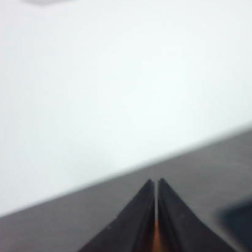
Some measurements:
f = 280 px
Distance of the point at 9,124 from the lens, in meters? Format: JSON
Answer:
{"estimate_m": 0.709}
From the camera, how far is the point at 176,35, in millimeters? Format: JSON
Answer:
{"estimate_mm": 744}
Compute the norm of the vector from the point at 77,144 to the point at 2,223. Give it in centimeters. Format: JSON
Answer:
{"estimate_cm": 27.3}
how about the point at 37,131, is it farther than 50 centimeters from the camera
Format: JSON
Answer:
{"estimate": true}
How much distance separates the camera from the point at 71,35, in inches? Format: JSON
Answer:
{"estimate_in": 27.2}
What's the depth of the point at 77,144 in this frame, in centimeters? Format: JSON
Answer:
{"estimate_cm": 75.5}
